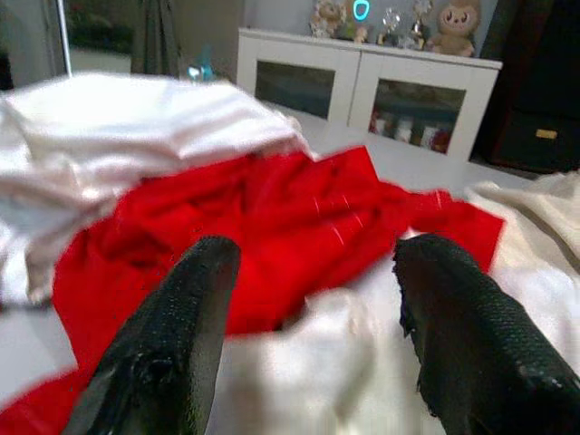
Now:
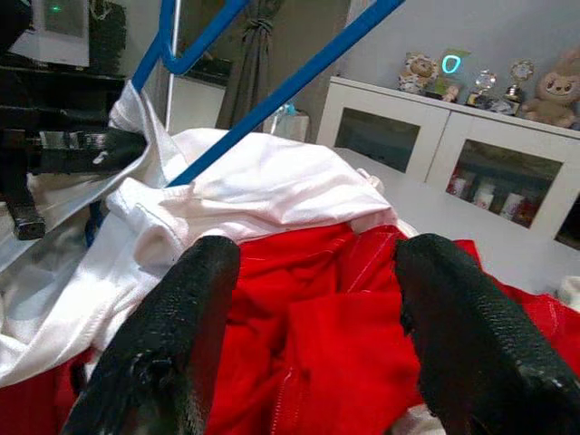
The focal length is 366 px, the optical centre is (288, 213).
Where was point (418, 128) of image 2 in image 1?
[333, 73]
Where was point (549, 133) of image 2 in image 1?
[453, 64]
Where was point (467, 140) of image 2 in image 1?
[380, 80]
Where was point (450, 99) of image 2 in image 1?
[360, 40]
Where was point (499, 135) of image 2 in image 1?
[409, 71]
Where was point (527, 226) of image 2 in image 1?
[444, 152]
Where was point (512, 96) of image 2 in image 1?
[417, 33]
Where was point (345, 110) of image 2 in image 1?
[259, 63]
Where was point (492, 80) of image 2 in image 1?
[397, 18]
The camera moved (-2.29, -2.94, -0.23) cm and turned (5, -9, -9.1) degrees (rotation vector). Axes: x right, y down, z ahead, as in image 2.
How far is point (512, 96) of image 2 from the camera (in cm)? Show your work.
In image 1: (417, 33)
Lens distortion: small
Without the rotation = (417, 33) rotated by (-5, 9, 9.1) degrees = (506, 87)
Shift in y = 87 - 96 = -9 px, too small to triangulate
Depth ~ 115.0 cm
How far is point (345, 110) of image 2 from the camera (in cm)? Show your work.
In image 1: (259, 63)
Lens distortion: small
Without the rotation = (259, 63) rotated by (-5, 9, 9.1) degrees = (337, 100)
Shift in y = 100 - 110 = -10 px
Pixels from centre = 100 - 213 = -113 px
Depth = (focal length * move down - pixels from centre * move ahead) / shift = (366 * (-2.94) - (-113) * (-0.23)) / (-10) = (-1076.04 - 25.99) / (-10) = -1102.03 / (-10) = 110.2 cm
